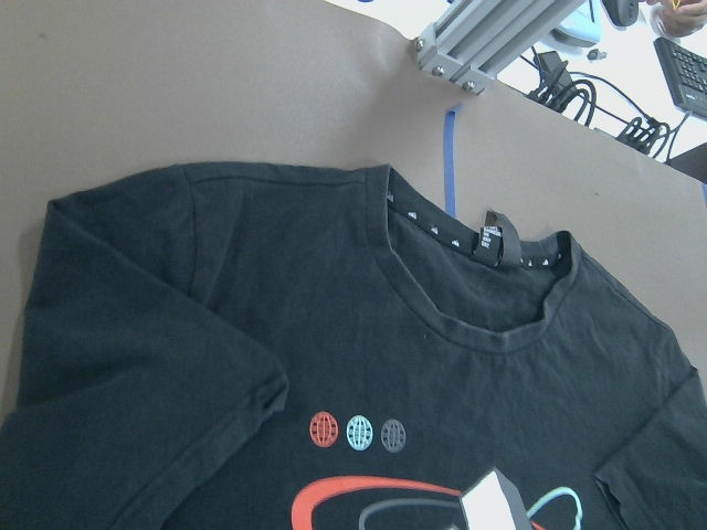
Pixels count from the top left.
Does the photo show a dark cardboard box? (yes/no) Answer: No.
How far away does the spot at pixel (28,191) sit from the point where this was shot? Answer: 25.2 cm.
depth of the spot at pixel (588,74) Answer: 77.3 cm.
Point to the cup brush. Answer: Cup brush not visible.
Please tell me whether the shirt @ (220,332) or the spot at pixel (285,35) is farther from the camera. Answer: The spot at pixel (285,35).
